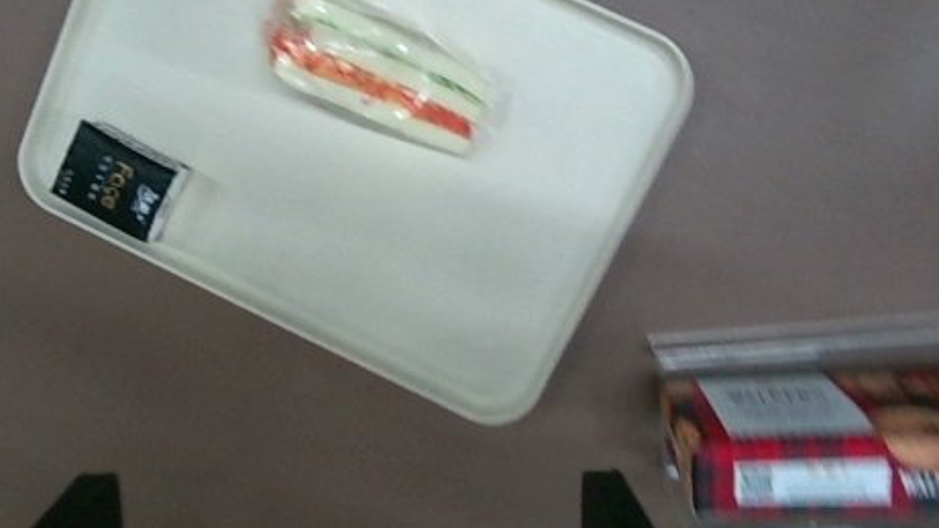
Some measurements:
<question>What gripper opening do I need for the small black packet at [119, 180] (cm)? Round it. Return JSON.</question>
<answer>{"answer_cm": 5}</answer>
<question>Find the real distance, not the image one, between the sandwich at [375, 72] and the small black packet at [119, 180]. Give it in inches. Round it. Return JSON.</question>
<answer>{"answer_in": 7}</answer>
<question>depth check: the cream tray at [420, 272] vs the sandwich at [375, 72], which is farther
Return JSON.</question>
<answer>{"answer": "cream tray"}</answer>
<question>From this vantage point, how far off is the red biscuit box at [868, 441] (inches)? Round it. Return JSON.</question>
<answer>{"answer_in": 15}</answer>
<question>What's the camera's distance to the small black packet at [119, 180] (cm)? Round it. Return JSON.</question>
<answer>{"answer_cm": 50}</answer>
